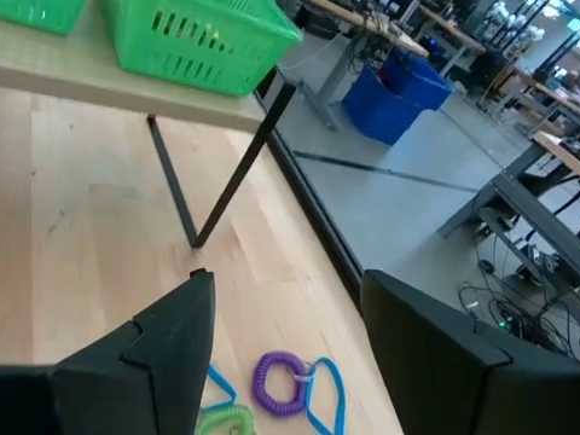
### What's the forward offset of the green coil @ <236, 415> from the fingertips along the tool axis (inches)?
4.1 inches.

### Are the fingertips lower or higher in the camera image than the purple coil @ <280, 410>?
Higher.

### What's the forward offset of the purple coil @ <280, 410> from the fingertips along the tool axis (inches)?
4.8 inches.

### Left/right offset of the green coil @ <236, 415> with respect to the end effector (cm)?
2.0 centimetres left.

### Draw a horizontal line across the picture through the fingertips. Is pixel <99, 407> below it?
Yes.

